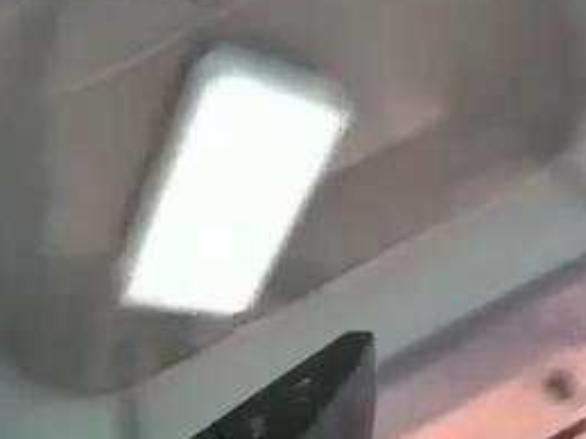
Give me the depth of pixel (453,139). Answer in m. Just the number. 0.197
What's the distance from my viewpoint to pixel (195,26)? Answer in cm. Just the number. 16.6
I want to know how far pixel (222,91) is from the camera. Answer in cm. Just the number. 17.4
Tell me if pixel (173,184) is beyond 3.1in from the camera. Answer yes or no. Yes.
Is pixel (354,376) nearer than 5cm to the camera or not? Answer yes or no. No.
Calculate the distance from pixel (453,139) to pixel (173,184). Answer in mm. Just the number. 73
